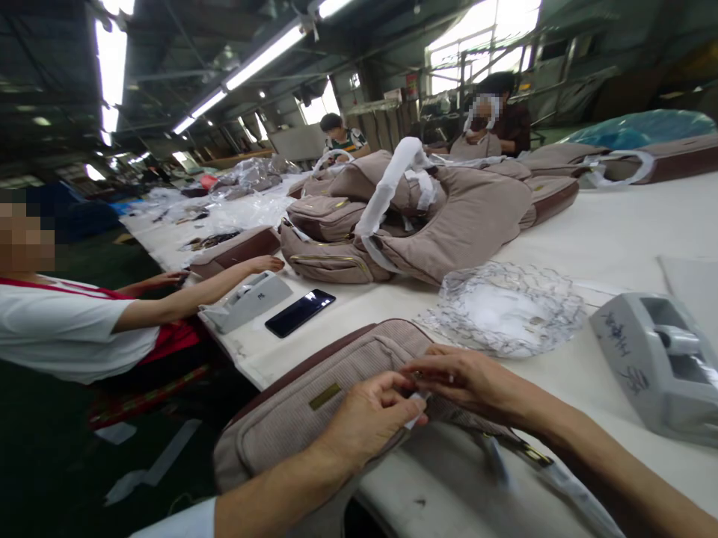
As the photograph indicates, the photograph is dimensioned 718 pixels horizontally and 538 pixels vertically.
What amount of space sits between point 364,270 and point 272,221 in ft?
2.094

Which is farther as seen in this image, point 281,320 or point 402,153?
point 281,320

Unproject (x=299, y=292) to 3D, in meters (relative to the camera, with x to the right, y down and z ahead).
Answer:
(-0.169, 0.088, 0.665)

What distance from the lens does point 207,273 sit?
76.3cm

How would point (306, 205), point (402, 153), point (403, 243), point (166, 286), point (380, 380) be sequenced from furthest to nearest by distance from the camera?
point (166, 286) → point (306, 205) → point (403, 243) → point (402, 153) → point (380, 380)

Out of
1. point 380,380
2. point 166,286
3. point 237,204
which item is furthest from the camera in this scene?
point 237,204

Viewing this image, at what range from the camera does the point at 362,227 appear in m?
0.417

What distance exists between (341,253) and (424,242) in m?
0.207

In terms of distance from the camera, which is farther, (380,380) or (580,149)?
(580,149)

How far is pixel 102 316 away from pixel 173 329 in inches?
12.69

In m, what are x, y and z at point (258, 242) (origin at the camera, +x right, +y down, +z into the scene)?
(-0.354, -0.124, 0.824)

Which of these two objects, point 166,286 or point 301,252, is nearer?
point 301,252

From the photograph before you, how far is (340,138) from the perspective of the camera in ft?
6.544

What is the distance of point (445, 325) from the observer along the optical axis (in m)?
0.459

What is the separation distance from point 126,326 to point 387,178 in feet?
2.310

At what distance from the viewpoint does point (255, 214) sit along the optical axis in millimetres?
1070

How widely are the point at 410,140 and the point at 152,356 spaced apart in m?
1.048

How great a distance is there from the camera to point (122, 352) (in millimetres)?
663

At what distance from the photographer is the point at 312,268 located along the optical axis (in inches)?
24.42

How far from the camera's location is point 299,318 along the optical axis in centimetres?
57.2

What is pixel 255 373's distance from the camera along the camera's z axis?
45.9cm

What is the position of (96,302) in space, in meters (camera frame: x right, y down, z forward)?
(-0.600, 0.102, 0.535)

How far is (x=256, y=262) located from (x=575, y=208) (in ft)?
3.340
